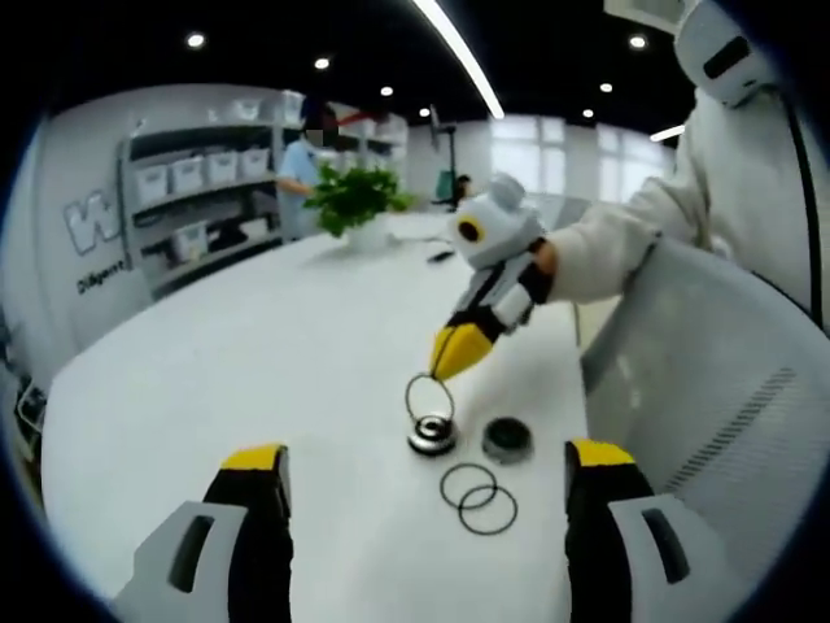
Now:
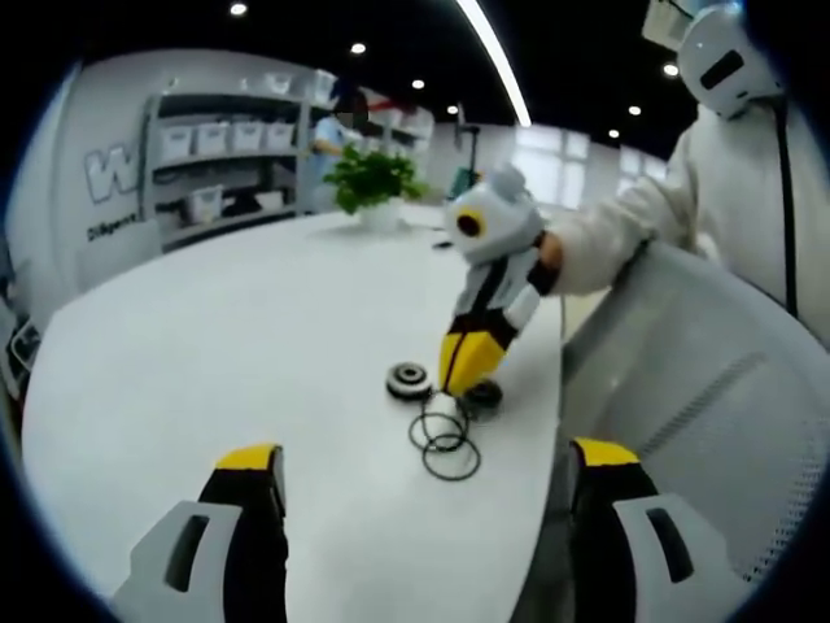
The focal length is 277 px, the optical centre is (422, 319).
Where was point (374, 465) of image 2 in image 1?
[410, 530]
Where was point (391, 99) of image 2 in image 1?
[361, 110]
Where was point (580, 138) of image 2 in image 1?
[555, 122]
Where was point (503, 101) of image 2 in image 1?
[474, 96]
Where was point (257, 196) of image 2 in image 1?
[241, 226]
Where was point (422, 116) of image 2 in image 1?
[395, 122]
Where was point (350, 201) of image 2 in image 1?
[336, 224]
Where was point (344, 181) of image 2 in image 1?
[326, 203]
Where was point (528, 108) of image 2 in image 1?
[500, 100]
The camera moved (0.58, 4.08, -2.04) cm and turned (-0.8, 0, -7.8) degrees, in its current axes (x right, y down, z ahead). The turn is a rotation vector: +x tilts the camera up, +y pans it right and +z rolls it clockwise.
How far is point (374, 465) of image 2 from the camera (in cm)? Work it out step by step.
In image 1: (410, 530)
Lens distortion: too large to triangulate
Depth ≈ 17.8 cm
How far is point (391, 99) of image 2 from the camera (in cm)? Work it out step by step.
In image 1: (361, 110)
Lens distortion: too large to triangulate
Depth ≈ 319.5 cm
